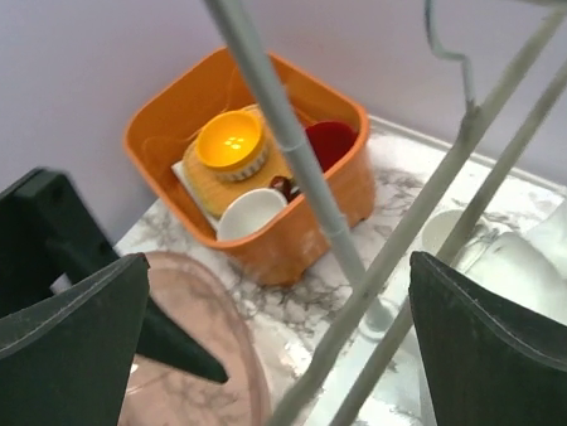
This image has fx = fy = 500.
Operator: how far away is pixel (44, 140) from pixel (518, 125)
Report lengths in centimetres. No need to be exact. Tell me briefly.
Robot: About 70 cm apart.
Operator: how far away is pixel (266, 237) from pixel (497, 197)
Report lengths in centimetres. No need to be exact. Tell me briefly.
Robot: About 35 cm apart.
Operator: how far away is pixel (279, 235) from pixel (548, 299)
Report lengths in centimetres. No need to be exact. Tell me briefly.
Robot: About 43 cm apart.
